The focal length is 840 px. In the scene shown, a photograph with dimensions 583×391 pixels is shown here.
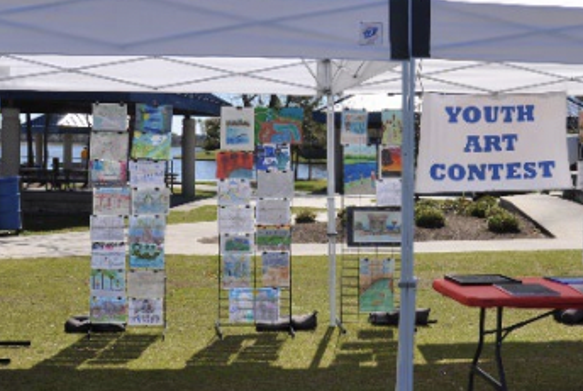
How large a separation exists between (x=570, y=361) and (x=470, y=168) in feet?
5.99

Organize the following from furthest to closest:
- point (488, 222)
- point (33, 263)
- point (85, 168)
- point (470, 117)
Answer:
point (85, 168) → point (488, 222) → point (33, 263) → point (470, 117)

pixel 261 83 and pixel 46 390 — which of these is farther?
pixel 261 83

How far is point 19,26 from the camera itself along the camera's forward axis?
437 cm

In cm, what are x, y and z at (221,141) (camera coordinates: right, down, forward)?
(-54, -42, 647)

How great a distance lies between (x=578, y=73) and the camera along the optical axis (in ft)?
23.5

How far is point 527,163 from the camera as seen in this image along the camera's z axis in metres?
5.54

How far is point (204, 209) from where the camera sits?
19251mm

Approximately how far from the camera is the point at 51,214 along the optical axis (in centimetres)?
1795

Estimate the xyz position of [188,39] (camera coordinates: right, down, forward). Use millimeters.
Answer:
(-537, -819, 4403)

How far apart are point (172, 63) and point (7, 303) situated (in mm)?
3151

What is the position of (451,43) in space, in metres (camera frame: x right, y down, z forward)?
(0.86, -0.82, 4.44)

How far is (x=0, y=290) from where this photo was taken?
8911 millimetres

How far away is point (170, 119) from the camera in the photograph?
6.50 m

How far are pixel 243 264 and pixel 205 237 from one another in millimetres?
7070

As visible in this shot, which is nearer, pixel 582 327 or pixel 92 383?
pixel 92 383

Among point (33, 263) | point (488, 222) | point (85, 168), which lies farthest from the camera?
point (85, 168)

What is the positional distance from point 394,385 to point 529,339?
5.93 ft

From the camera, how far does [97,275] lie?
670cm

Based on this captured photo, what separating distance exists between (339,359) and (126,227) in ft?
6.62

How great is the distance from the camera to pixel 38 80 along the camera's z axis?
7.01m

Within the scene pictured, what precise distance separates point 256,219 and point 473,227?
345 inches
